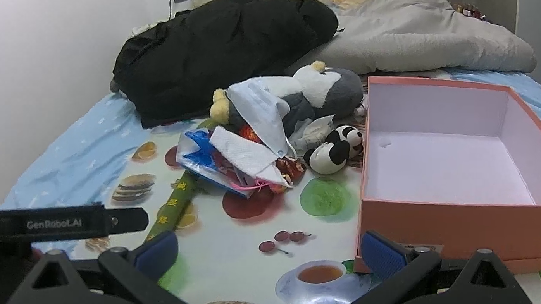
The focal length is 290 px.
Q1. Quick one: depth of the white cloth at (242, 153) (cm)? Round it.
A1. 44 centimetres

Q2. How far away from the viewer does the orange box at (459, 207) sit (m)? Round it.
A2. 0.22 metres

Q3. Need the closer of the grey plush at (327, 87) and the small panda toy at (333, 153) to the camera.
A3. The small panda toy

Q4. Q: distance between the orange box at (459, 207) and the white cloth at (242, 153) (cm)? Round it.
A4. 32 centimetres

